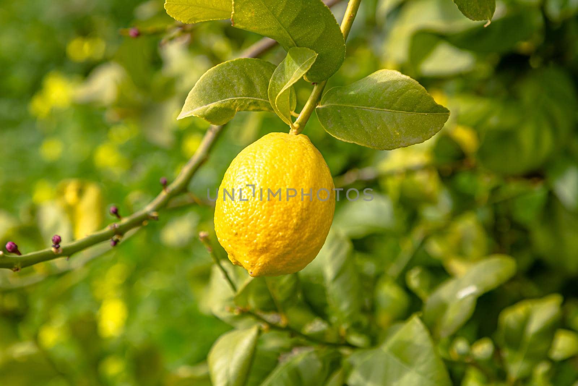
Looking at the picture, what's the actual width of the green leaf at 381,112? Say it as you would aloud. Four centimetres
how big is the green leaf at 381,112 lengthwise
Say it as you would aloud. Seven centimetres
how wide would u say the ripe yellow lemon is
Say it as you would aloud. Six centimetres
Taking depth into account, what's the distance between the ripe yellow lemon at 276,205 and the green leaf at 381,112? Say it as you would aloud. Eight centimetres
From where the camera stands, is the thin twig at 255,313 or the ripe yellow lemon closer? The ripe yellow lemon
